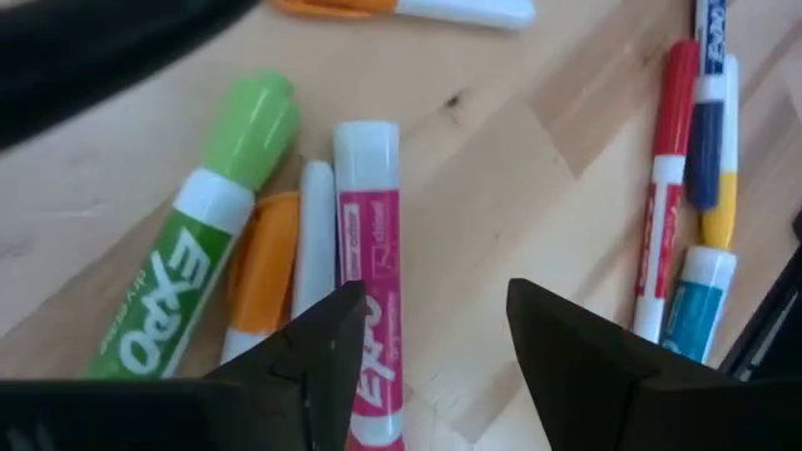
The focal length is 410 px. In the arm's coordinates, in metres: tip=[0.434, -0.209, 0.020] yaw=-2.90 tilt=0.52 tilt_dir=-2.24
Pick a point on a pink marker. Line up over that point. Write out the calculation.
Pink marker: at (374, 251)
Where the gripper would land: (404, 285)
Gap right in the image ≈ -0.015 m
Gap up in the image ≈ 0.013 m
Image right, in the arm's axes = (cos(yaw), sin(yaw)) = (cos(-2.90), sin(-2.90)) = (-0.971, -0.239)
Image up, in the arm's axes = (-sin(yaw), cos(yaw)) = (0.239, -0.971)
Move = gap right × image right + gap up × image up = -0.015 × (-0.971, -0.239) + 0.013 × (0.239, -0.971) = (0.018, -0.009) m
Target = tip + move = (0.434, -0.209) + (0.018, -0.009) = (0.452, -0.218) m
Length of the move = √(0.018² + (-0.009)²) = 0.02012 m
Lined up before the move (within 0.02 m)? 0.02012 ≥ 0.02, so no
